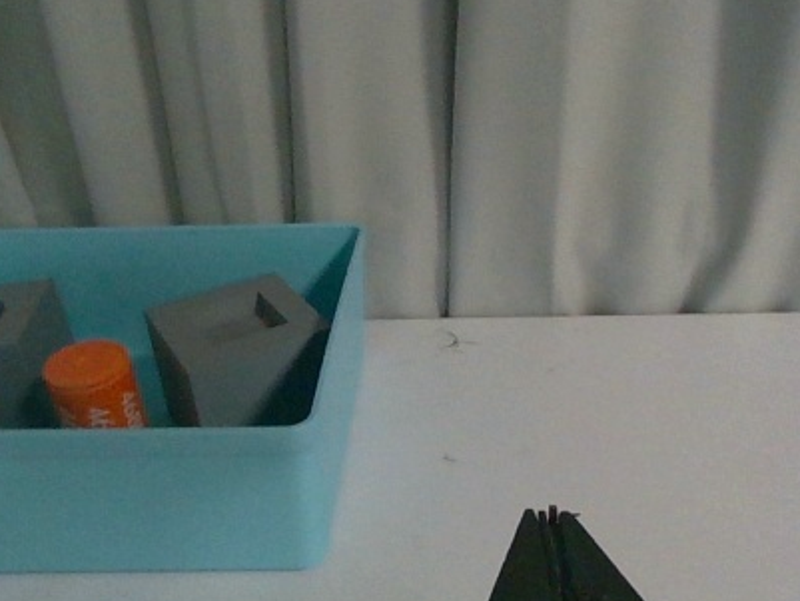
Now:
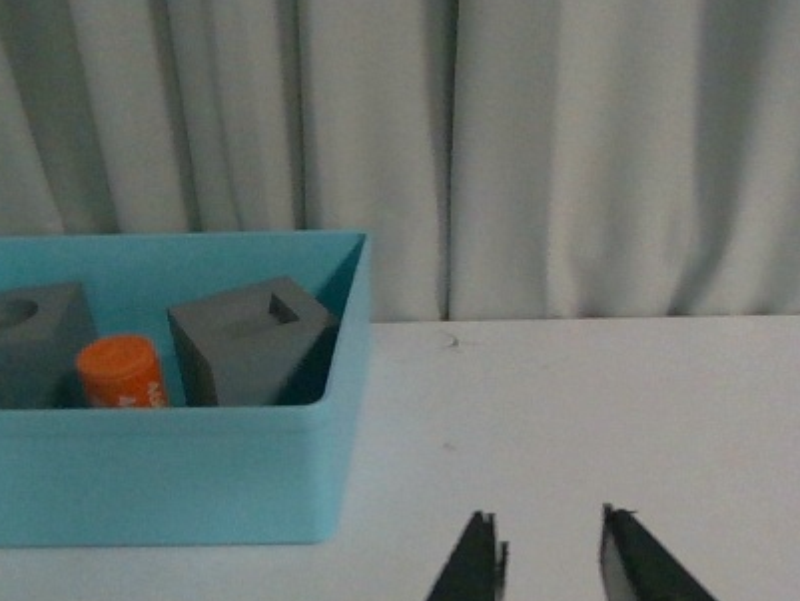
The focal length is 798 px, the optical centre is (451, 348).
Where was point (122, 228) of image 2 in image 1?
[98, 219]
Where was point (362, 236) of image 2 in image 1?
[354, 230]
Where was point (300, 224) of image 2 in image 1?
[289, 214]
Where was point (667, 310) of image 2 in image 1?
[680, 307]
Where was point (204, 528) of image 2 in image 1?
[182, 553]
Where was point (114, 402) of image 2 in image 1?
[85, 415]
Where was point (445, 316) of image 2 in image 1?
[445, 313]
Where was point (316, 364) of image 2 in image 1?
[304, 372]
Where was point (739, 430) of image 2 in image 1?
[758, 441]
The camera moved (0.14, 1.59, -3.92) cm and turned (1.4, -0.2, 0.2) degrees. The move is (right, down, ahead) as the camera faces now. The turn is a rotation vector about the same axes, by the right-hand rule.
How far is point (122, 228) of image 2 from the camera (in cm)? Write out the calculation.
Same point in image 1: (98, 219)
Lens distortion: small
With the camera's turn undone = (98, 219) rotated by (-1.4, 0.2, -0.2) degrees = (102, 240)
Parallax in x = 102 - 122 = -20 px
Pixels from centre = 102 - 451 = -349 px
Depth = (focal length * move right - pixels from centre * move ahead) / parallax = (798 * 0.14 - (-349) * (-3.92)) / (-20) = (111.72 - 1368.08) / (-20) = -1256.36 / (-20) = 62.8 cm
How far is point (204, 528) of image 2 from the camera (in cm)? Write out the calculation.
Same point in image 1: (182, 553)
Lens distortion: small
With the camera's turn undone = (182, 553) rotated by (-1.4, 0.2, -0.2) degrees = (184, 575)
Parallax in y = 575 - 528 = 47 px
Pixels from centre = 575 - 348 = 227 px
Depth = (focal length * move down - pixels from centre * move ahead) / parallax = (798 * 1.59 - 227 * (-3.92)) / 47 = (1268.82 - (-889.84)) / 47 = 2158.66 / 47 = 45.9 cm
